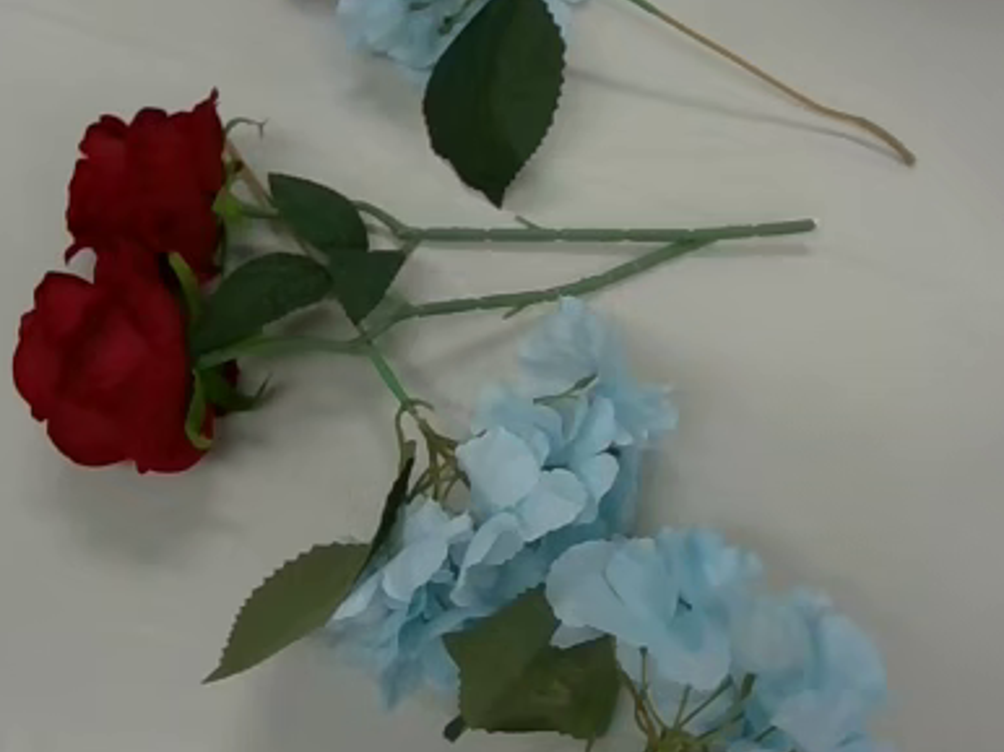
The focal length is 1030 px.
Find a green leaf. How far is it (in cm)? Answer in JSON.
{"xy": [495, 94], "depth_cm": 47.5}
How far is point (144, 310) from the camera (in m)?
0.391
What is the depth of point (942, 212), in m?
0.526
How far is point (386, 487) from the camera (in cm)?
43.8
